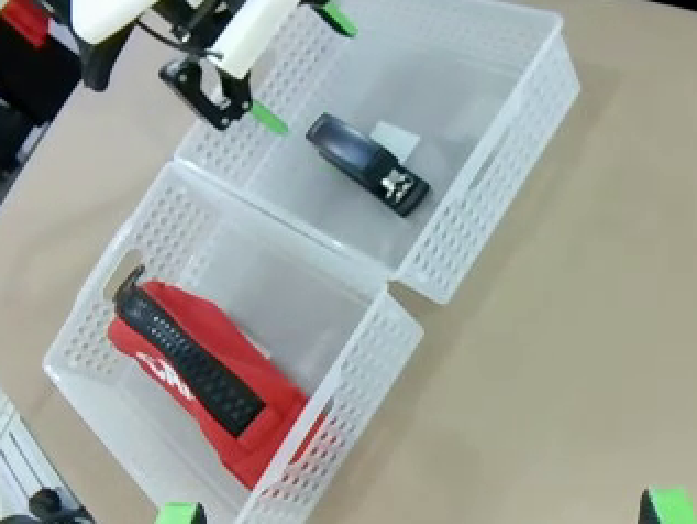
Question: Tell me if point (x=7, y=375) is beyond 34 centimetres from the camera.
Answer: Yes

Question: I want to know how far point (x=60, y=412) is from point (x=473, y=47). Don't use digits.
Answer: Fifty-two centimetres

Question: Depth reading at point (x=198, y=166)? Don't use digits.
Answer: Seventy centimetres

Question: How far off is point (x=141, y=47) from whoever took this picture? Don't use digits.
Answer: Ninety-seven centimetres

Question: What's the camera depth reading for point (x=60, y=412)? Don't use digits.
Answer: Seventy-five centimetres

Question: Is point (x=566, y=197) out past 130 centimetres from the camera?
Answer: No

